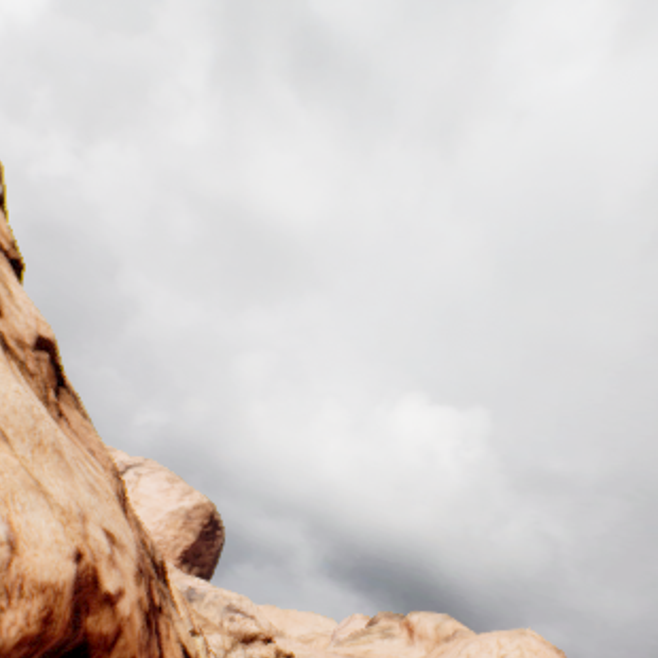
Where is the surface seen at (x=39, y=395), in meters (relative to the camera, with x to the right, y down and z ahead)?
(-3.57, 0.93, 8.84)

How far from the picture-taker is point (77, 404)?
12009 mm

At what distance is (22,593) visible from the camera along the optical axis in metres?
5.15

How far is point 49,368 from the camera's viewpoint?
9997mm

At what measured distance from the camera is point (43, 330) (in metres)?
10.2

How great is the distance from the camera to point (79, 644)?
235 inches

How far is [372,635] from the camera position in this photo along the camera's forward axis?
57.5 meters

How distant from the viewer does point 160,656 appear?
8.37 m

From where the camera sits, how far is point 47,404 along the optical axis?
9045 mm

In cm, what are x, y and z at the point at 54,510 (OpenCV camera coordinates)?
(-250, 173, 635)

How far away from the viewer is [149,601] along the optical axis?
890 cm
